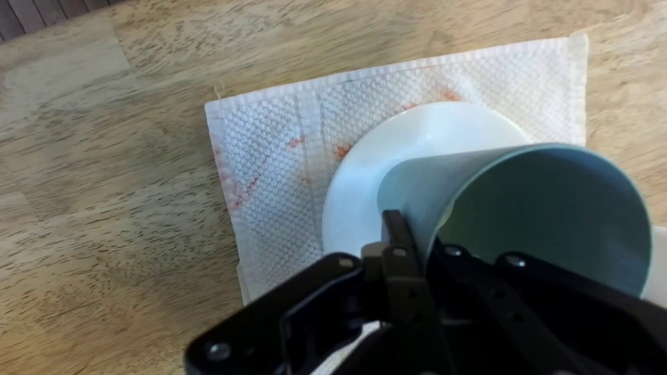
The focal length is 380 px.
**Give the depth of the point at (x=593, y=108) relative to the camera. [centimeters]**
around 29.7 centimeters

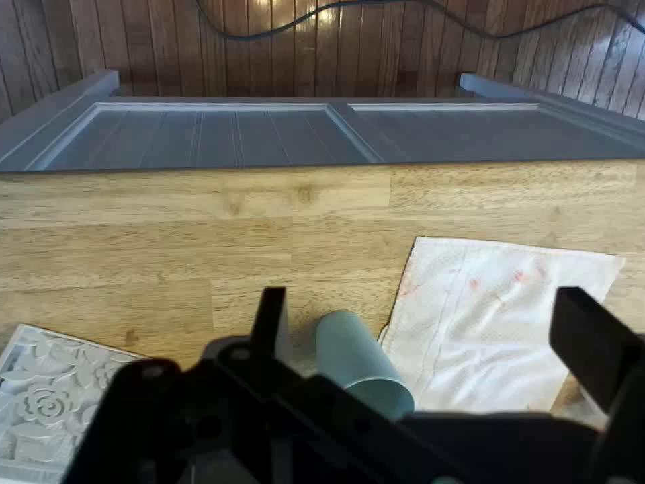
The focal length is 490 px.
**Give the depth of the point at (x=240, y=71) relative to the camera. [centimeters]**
around 136.3 centimeters

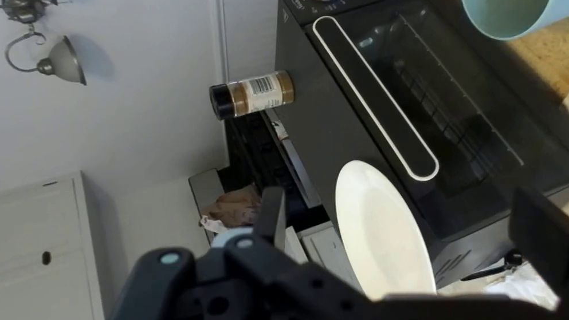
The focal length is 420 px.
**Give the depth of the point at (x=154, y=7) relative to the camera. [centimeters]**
around 166.5 centimeters

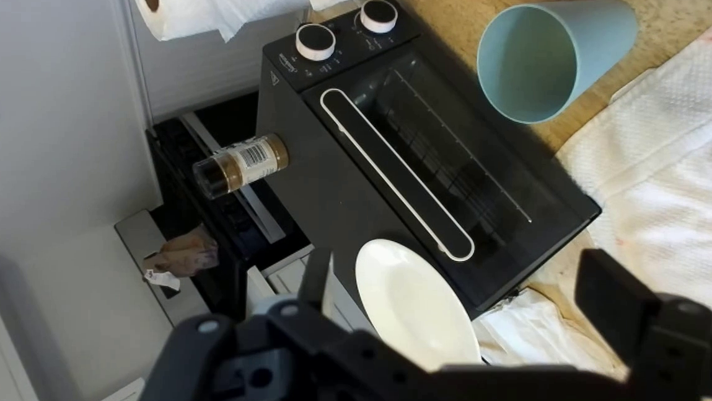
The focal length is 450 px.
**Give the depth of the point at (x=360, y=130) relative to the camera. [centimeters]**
around 42.1 centimeters

